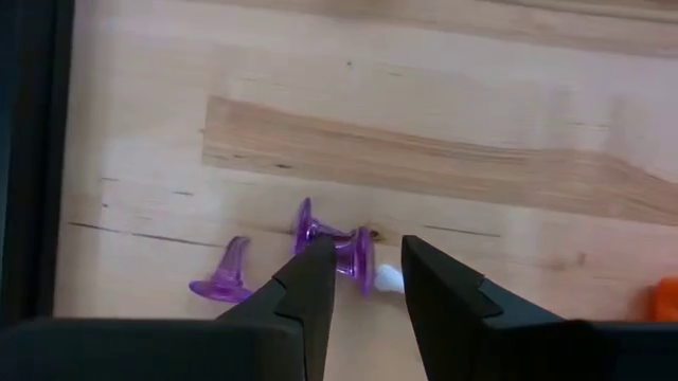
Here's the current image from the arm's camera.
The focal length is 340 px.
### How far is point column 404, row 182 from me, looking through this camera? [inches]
4.7 inches

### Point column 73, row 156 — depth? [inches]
4.7 inches

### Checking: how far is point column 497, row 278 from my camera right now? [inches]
4.8 inches

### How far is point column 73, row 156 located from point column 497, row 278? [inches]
6.2 inches

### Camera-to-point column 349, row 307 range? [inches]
4.9 inches

